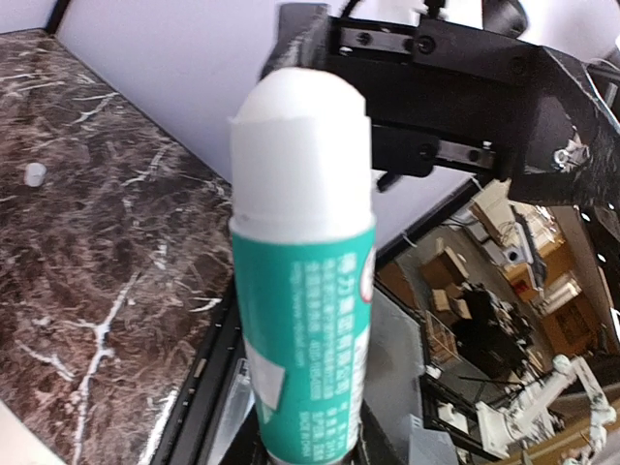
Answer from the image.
From the image, the width of the small white cap at (300, 133) is estimated at 2.0 cm.
Looking through the camera, the teal glue stick at (302, 223) is about 4.3 cm away.
The estimated depth of the small white cap at (300, 133) from the camera is 4.1 cm.
